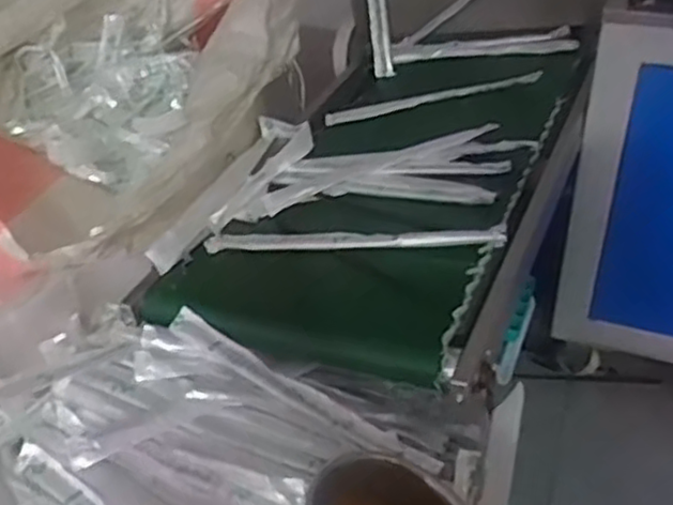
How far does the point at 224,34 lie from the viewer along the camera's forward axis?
943mm

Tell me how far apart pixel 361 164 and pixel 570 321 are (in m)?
0.460

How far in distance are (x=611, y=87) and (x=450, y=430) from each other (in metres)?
0.458

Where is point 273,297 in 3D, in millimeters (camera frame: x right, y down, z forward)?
(-66, 47, 788)

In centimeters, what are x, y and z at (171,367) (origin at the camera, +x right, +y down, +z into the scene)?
(-15.0, 10.5, 68.6)

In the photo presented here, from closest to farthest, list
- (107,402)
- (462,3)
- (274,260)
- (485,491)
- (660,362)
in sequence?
(485,491)
(107,402)
(274,260)
(462,3)
(660,362)

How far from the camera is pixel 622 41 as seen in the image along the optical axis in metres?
0.842

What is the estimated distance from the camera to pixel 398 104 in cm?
100.2

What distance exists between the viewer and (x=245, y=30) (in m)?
0.929

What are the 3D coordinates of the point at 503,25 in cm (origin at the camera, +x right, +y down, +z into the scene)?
(23.2, -31.6, 107.4)

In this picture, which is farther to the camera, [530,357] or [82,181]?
[530,357]

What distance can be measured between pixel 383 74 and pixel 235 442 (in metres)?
0.641

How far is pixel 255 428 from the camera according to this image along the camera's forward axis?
63.8 centimetres

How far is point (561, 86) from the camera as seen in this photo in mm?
976

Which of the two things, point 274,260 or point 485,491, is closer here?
point 485,491

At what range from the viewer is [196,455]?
61.4 cm

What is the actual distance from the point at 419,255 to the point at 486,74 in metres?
0.426

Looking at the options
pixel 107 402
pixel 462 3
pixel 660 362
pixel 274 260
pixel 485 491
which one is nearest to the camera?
pixel 485 491

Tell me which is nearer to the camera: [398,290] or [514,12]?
[398,290]

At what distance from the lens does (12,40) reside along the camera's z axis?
0.860 metres

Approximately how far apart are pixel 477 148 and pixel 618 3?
210 mm

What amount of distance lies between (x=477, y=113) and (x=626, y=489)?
567mm

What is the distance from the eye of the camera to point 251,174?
88.2 centimetres
